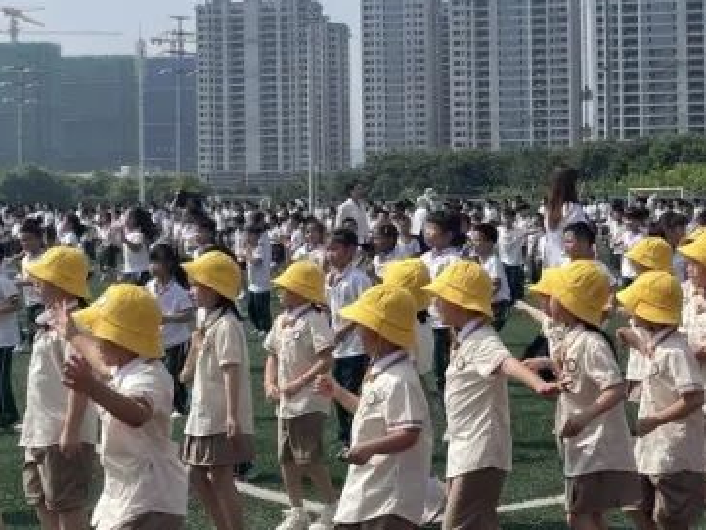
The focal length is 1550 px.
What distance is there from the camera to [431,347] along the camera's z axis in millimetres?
18338

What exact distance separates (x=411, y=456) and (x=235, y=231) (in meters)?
23.0

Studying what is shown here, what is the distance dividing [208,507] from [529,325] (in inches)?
559

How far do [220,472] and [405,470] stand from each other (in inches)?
105

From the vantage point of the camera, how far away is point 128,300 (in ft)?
21.3

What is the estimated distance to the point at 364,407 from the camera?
22.3 feet

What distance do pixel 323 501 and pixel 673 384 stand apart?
10.0 feet

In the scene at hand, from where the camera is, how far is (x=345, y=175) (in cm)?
6958

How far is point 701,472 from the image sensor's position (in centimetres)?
751

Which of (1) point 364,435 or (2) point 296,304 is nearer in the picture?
(1) point 364,435

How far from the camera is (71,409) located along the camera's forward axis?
310 inches

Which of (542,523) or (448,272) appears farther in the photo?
(542,523)

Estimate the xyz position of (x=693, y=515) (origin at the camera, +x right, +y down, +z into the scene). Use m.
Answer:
(1.68, 1.24, 7.56)

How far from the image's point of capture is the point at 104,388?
19.2 ft

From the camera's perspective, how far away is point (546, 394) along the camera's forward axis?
23.6 feet

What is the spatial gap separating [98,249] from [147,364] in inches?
1118

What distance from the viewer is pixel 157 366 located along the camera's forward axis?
6558 mm

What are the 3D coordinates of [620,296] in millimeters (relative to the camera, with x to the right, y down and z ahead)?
(1386, 165, 7948)

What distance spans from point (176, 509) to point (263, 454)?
6.67 metres

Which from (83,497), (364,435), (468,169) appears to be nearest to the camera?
(364,435)

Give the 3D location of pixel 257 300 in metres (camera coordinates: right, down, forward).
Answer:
(-1.33, 0.49, 22.49)

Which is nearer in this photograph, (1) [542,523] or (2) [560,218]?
(1) [542,523]

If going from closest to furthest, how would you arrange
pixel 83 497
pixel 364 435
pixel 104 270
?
1. pixel 364 435
2. pixel 83 497
3. pixel 104 270
